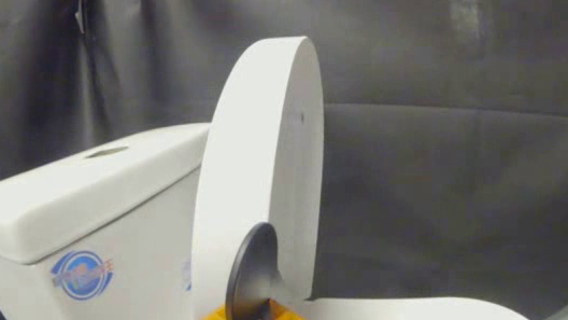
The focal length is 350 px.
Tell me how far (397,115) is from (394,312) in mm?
412

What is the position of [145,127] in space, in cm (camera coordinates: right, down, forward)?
(-28.8, -8.0, 69.6)

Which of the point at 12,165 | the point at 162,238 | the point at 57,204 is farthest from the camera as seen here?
the point at 12,165

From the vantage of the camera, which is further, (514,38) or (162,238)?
(514,38)

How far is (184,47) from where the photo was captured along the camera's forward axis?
725 millimetres

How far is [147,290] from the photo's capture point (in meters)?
0.281

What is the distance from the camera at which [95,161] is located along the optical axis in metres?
0.300

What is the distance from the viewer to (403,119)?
0.660m

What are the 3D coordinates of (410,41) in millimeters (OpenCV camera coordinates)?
(249, -263, 620)

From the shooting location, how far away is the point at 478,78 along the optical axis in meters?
0.598

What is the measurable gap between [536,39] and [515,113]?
187 millimetres

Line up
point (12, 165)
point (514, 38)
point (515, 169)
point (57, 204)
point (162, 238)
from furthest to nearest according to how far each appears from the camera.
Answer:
point (515, 169) → point (514, 38) → point (12, 165) → point (162, 238) → point (57, 204)

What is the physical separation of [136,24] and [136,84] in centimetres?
15.4

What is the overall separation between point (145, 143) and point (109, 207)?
141 mm

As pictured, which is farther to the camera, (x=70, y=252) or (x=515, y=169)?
(x=515, y=169)

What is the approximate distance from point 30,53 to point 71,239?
18.18 inches

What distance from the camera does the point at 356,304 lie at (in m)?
0.499

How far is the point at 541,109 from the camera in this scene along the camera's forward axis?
56.9 cm

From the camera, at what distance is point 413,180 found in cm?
68.2

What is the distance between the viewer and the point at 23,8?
0.419 m

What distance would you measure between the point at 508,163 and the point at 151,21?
2.726ft

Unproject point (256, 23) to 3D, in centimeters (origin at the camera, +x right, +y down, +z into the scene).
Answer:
(-5.2, -33.1, 69.2)

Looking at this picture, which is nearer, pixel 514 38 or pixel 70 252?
pixel 70 252
